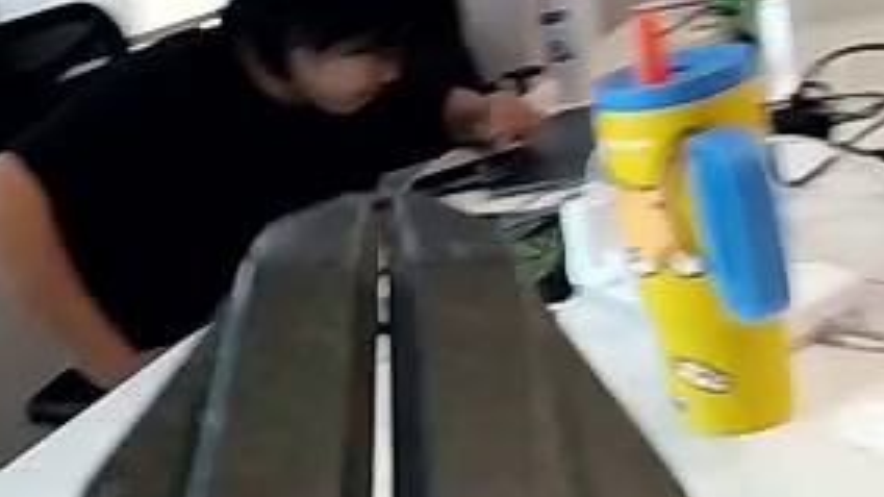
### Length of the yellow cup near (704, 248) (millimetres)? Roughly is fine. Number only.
187

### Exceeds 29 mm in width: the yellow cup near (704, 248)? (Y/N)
Y

